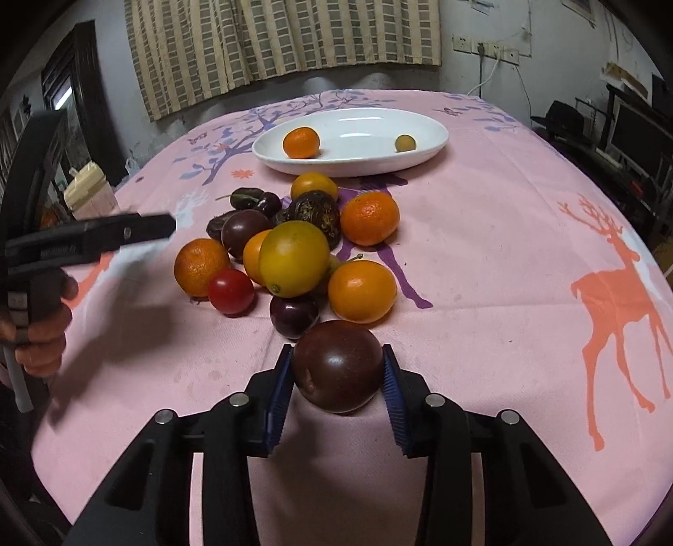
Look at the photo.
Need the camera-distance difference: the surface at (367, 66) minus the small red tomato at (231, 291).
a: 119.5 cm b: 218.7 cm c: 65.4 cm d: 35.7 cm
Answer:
c
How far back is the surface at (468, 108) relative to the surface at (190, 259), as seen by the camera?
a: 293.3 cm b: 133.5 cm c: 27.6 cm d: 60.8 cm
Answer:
c
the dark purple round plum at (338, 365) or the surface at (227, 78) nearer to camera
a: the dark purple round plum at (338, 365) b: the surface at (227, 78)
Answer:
a
